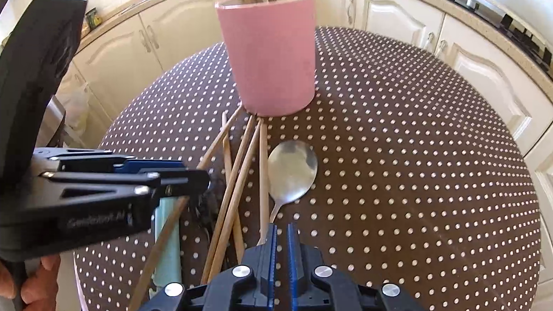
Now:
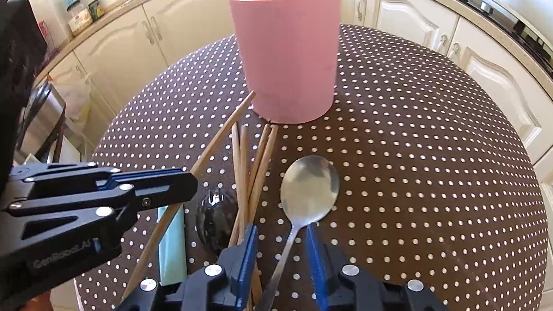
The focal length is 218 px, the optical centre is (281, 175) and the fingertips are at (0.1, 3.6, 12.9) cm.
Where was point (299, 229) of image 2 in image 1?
[281, 206]
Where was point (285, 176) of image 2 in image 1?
[268, 159]
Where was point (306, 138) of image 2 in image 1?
[289, 127]
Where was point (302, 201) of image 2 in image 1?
[283, 180]
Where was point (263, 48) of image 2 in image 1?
[247, 49]
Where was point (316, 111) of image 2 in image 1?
[298, 104]
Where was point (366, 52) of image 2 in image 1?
[349, 51]
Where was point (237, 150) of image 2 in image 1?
[226, 140]
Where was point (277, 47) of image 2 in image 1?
[259, 47]
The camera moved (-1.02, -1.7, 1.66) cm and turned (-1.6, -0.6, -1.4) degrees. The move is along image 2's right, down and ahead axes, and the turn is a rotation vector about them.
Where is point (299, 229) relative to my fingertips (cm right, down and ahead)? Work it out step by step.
Match in image 1: (281, 206)
Lens distortion: small
Corrected for the turn = (281, 206) rotated by (1.6, 0.6, 1.4) degrees = (283, 200)
Shift in y = 200 − 229 = -29 px
Pixels from centre = 200 − 175 = 25 px
Depth = (focal length × move down − pixels from centre × move ahead) / shift = (218 × (-1.7) − 25 × 1.66) / (-29) = (-370.6 − 41.5) / (-29) = -412.1 / (-29) = 14.2 cm
Right of the camera = (x − centre x) × depth / focal length = (299 − 281) × 14.2 / 218 = 1.2 cm
Down from the camera = (y − centre y) × depth / focal length = (229 − 175) × 14.2 / 218 = 3.5 cm
From the fingertips = (right, down, depth) − fingertips = (1.2, 3.5, 14.2) − (0.1, 3.6, 12.9) = (1.1, -0.1, 1.3) cm
Between the fingers? maybe
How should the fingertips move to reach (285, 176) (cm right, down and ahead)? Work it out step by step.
Match in image 1: (268, 159)
Lens distortion: small
Corrected for the turn = (268, 159) rotated by (1.6, 0.6, 1.4) degrees = (271, 153)
Shift in y = 153 − 176 = -23 px
Pixels from centre = 153 − 175 = -22 px
Depth = (focal length × move down − pixels from centre × move ahead) / shift = (218 × (-1.7) − (-22) × 1.66) / (-23) = (-370.6 − (-36.52)) / (-23) = -334.08 / (-23) = 14.5 cm
Right of the camera = (x − centre x) × depth / focal length = (285 − 281) × 14.5 / 218 = 0.3 cm
Down from the camera = (y − centre y) × depth / focal length = (176 − 175) × 14.5 / 218 = 0.1 cm
From the fingertips = (right, down, depth) − fingertips = (0.3, 0.1, 14.5) − (0.1, 3.6, 12.9) = (0.2, -3.5, 1.6) cm
Between the fingers? no
